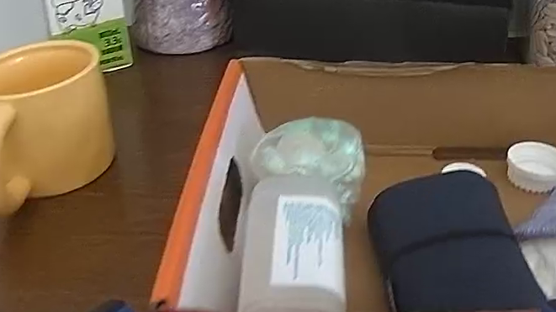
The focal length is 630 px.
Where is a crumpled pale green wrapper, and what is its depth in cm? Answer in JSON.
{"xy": [311, 148], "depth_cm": 33.5}
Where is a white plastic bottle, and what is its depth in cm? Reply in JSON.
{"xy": [294, 244], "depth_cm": 25.0}
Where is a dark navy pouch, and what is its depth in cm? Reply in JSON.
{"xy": [449, 244], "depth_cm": 30.0}
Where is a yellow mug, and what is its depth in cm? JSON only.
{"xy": [42, 127], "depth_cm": 36.3}
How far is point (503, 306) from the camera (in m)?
0.262
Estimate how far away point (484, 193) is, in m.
0.338
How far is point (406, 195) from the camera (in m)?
0.347
